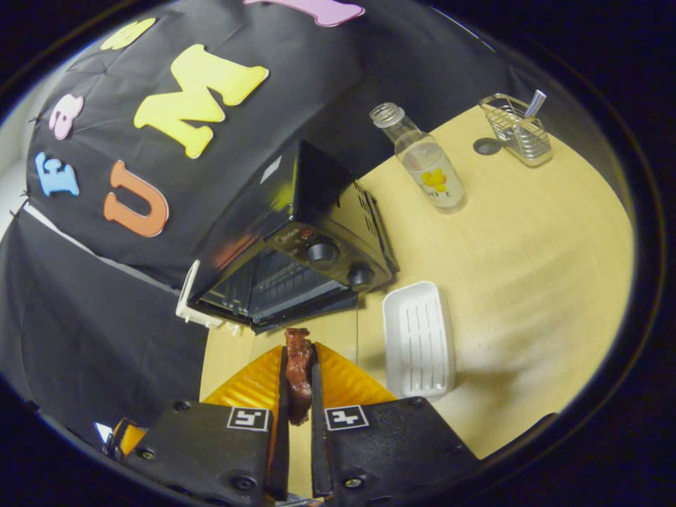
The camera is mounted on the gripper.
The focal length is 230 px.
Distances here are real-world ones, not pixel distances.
**Next, the distance between pixel (378, 292) and pixel (433, 210).**
About 17.9 centimeters

**does pixel (433, 210) exceed 20 centimeters in distance from the camera**
Yes

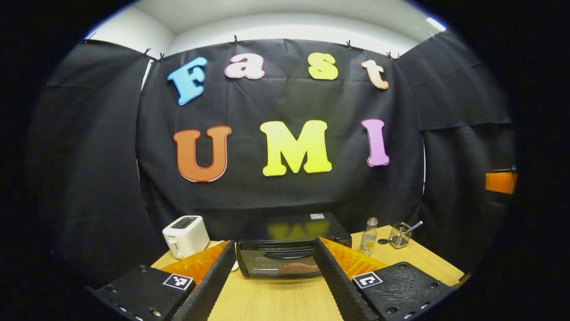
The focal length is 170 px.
**Next, the distance between pixel (203, 72) and pixel (164, 255).**
About 105.7 centimeters

**does pixel (200, 55) exceed 150 centimeters in distance from the camera**
No

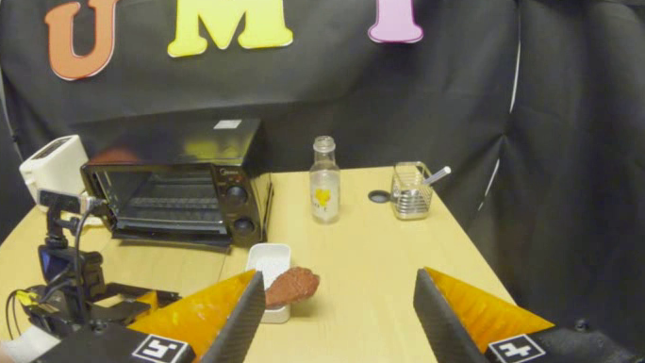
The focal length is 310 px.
**Next, the distance between pixel (387, 20) and pixel (427, 252).**
About 68.4 centimeters

**does pixel (544, 162) exceed 40 centimeters in distance from the camera**
Yes

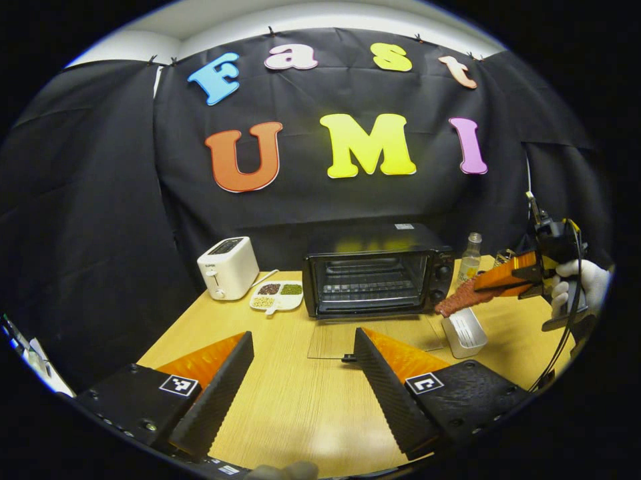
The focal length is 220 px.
**Next, the distance between pixel (483, 294) and pixel (344, 399).**
About 29.3 centimeters

**does pixel (220, 259) exceed 88 centimeters in distance from the camera**
No

